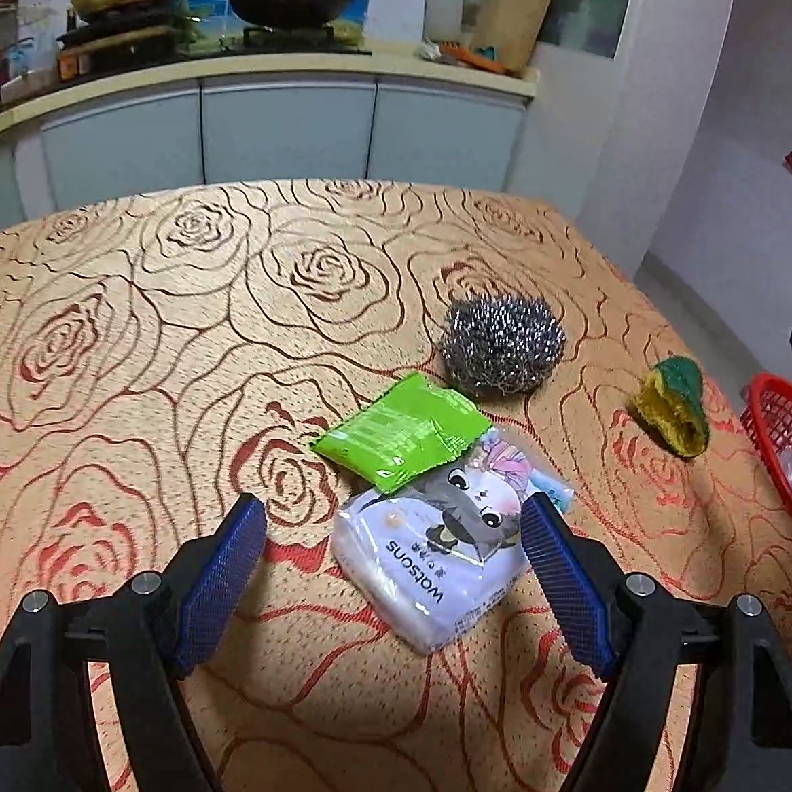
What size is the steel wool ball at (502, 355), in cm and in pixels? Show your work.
Actual span ≈ 4.6 cm
Edge pixels: (498, 294), (506, 396)
Span in pixels = √((506 − 498)² + (396 − 294)²) = 102 px
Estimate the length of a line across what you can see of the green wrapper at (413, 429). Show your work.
Actual span ≈ 4.8 cm
Edge pixels: (351, 471), (463, 396)
Span in pixels = √((463 − 351)² + (471 − 396)²) = 135 px
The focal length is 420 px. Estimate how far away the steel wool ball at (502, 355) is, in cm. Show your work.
Distance = focal length × actual span ÷ span in pixels = 420 × 4.6 ÷ 102 = 18.9 cm
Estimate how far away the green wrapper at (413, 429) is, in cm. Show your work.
Distance = focal length × actual span ÷ span in pixels = 420 × 4.8 ÷ 135 = 14.9 cm
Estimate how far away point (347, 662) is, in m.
0.113
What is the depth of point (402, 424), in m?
0.142
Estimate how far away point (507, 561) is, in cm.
11.8
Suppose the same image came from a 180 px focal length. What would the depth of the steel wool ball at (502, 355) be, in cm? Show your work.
Distance = focal length × actual span ÷ span in pixels = 180 × 4.6 ÷ 102 = 8.1 cm
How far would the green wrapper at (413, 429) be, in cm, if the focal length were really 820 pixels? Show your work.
Distance = focal length × actual span ÷ span in pixels = 820 × 4.8 ÷ 135 = 29.2 cm
